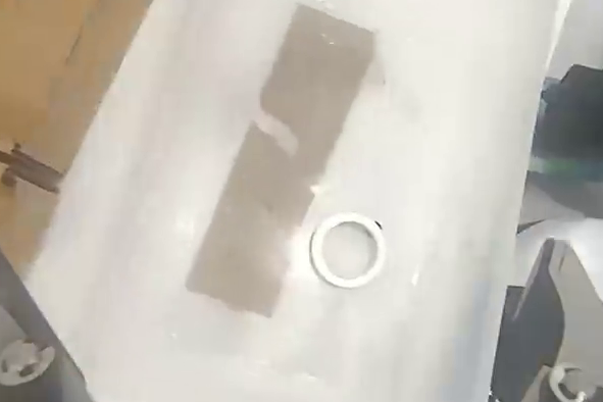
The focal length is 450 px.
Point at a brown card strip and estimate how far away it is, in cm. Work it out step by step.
Location: (322, 60)
Edges: (226, 304), (339, 19)
Apparent size = √((339 - 226)² + (304 - 19)²) = 307 px
Physical size ≈ 23.9 cm
Depth = focal length · physical size / apparent size = 450 · 23.9 / 307 = 35.0 cm
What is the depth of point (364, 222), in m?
0.335
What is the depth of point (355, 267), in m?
0.333
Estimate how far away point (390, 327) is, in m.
0.325
